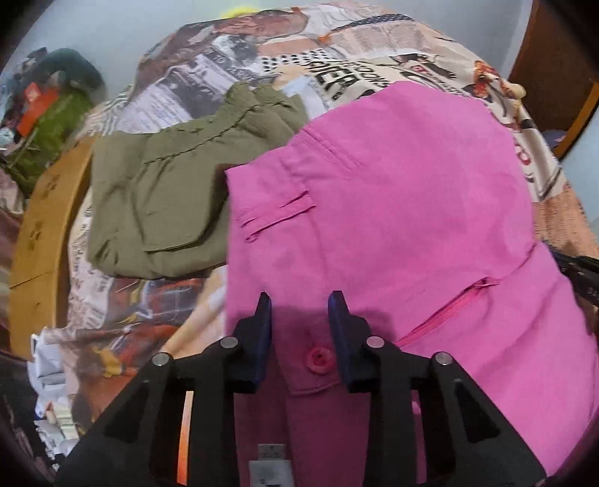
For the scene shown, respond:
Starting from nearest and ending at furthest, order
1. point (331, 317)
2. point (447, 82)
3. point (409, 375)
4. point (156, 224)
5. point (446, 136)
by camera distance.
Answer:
point (409, 375), point (331, 317), point (446, 136), point (156, 224), point (447, 82)

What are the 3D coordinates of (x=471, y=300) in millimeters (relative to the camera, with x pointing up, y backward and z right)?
(-36, -110, 106)

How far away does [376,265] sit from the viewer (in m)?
0.12

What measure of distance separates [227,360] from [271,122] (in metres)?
0.20

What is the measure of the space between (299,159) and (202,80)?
321mm

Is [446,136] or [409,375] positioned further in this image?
[446,136]

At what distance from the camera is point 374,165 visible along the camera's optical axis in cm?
13.5

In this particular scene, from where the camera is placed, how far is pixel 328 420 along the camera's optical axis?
0.09 m

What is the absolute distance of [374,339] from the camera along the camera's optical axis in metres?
0.08

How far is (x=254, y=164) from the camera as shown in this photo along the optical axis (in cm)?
16.8

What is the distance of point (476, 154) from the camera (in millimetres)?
128

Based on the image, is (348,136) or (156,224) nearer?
(348,136)

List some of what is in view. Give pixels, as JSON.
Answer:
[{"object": "printed blanket", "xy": [374, 64]}]

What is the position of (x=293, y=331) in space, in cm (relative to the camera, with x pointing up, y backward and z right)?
(-4.6, -11.1, -0.4)

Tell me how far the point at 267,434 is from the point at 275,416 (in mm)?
12

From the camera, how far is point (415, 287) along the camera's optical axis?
0.12 m

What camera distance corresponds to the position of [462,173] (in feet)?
0.40

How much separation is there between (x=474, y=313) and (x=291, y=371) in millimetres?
114
